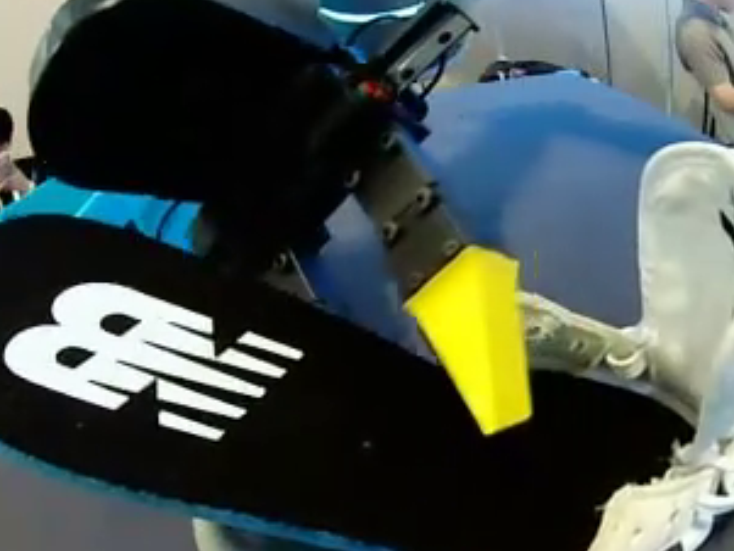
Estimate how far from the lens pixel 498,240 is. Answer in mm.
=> It's 421 mm away.
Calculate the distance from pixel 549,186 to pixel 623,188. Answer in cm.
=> Roughly 7 cm in a straight line.
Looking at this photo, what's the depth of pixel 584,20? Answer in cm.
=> It's roughly 184 cm from the lens.
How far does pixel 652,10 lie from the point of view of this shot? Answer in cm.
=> Estimated at 169 cm.
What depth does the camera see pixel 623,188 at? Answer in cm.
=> 46 cm.
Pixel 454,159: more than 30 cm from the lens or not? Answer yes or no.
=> yes
